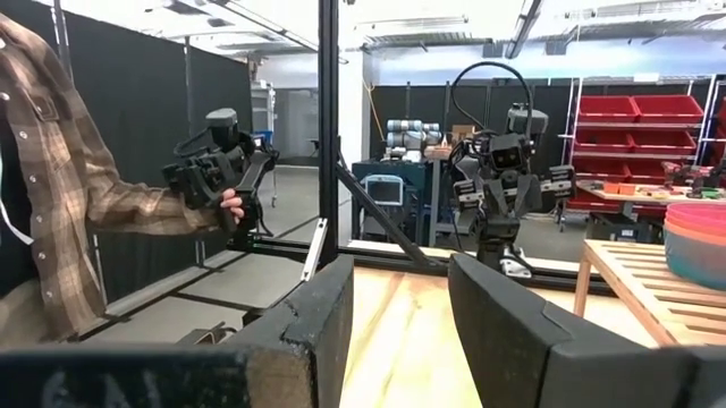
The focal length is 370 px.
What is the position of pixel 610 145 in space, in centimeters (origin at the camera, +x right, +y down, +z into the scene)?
(260.7, -63.2, 382.9)

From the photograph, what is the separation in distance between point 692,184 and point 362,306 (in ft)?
10.541

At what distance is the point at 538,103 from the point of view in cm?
413.4

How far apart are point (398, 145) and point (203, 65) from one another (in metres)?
1.624

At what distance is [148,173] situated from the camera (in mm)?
2427

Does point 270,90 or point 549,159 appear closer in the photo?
point 549,159

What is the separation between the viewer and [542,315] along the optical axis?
0.067 metres

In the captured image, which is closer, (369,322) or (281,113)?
(369,322)

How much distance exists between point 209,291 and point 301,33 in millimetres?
3465

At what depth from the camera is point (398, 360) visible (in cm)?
48.8

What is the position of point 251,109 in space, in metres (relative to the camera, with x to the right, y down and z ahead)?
(-1.051, -0.893, 3.392)

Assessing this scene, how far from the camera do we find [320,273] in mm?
89

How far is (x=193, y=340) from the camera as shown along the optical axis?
1.469ft

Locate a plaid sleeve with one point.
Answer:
(138, 206)

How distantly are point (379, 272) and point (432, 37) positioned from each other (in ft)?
15.073

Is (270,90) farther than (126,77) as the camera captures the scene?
Yes

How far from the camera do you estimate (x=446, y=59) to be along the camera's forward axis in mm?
4728

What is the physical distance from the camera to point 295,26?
14.750ft
